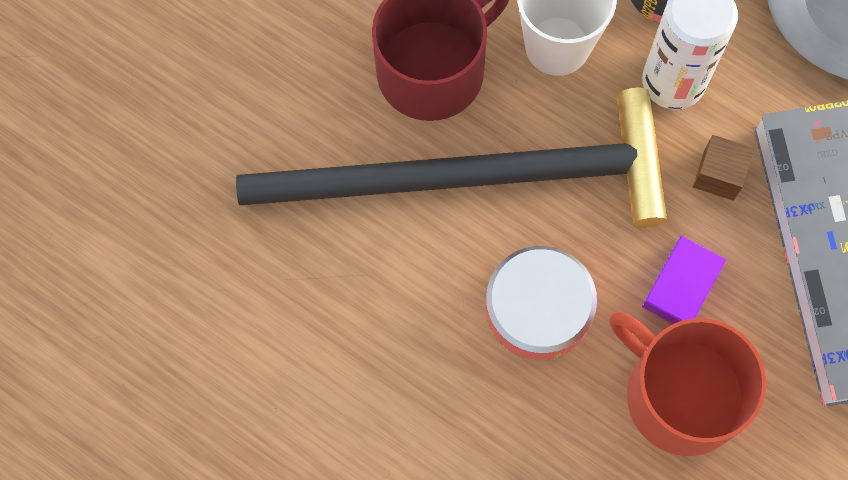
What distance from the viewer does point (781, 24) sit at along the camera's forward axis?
1136 millimetres

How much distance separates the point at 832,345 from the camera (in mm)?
1053

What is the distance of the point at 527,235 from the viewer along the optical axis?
1111 millimetres

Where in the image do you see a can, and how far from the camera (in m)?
(687,50), 1.026 m

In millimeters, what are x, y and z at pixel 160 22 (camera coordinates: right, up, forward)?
(-222, 184, 1167)

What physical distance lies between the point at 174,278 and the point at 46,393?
0.13 metres

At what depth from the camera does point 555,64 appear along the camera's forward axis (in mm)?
1118

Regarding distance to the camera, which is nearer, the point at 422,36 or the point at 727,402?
the point at 727,402

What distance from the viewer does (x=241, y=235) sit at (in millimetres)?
1114

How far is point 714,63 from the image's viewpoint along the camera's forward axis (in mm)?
1059

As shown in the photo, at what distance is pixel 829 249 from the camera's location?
107.4cm

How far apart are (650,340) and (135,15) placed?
0.51 metres

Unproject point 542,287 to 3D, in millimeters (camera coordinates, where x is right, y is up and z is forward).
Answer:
(91, -36, 1062)

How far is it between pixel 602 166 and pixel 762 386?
0.22 meters

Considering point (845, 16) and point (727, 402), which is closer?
point (727, 402)

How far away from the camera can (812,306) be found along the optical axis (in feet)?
3.48

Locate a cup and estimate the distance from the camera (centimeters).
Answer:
(563,26), 115.7 centimeters

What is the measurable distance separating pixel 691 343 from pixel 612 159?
0.16 metres
